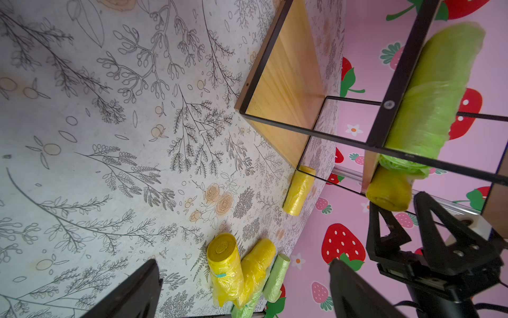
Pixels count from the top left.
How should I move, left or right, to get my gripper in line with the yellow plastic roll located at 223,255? Left.
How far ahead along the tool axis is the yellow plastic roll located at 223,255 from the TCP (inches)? ~4.9 in.
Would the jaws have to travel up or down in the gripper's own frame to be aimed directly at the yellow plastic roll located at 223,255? Down.
